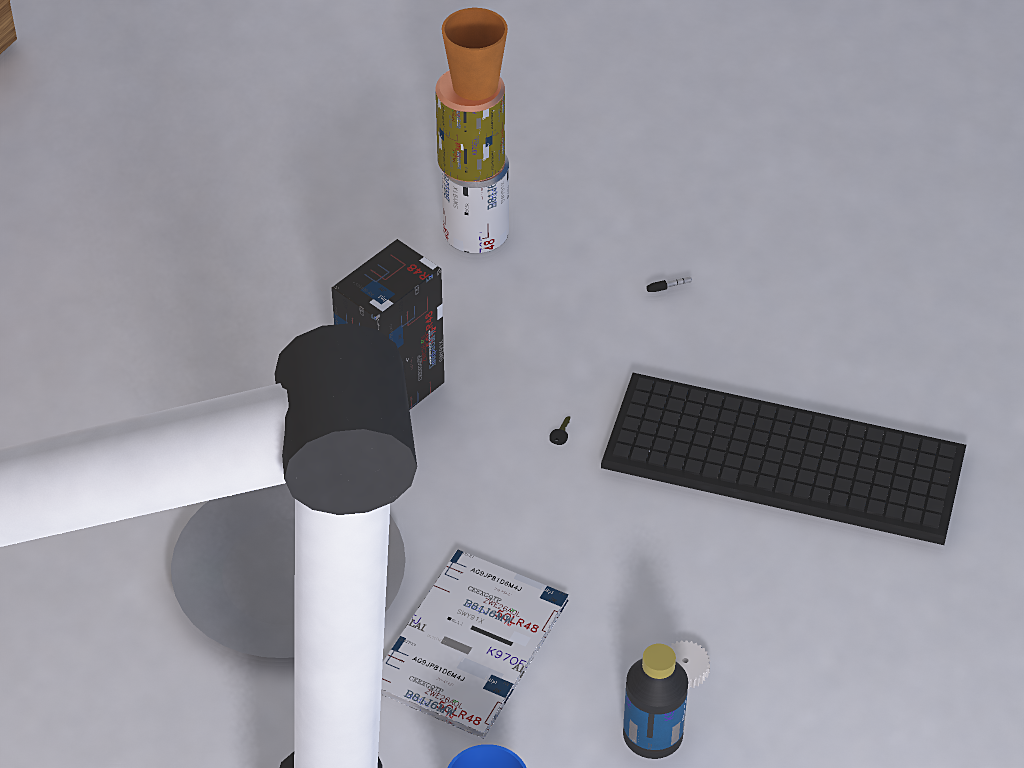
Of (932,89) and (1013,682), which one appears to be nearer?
(1013,682)

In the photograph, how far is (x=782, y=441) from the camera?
99.23 inches

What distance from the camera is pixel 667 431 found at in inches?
99.58

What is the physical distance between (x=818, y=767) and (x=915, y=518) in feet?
1.02

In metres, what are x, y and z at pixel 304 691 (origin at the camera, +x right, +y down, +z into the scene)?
(-0.166, 0.246, 1.943)

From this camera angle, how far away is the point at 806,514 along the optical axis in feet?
8.13

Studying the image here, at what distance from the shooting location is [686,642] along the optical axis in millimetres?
2354

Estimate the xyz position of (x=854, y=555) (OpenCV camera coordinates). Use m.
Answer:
(0.344, 0.172, 2.442)

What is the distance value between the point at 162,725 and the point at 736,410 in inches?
26.96

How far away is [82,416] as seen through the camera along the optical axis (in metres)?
2.56

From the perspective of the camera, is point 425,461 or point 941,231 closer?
point 425,461

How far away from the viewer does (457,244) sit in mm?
2719

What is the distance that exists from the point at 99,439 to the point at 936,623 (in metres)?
0.98

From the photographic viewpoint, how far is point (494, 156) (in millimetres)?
2625

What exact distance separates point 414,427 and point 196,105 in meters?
0.57

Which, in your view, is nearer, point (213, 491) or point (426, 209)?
point (213, 491)

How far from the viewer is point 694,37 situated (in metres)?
2.98
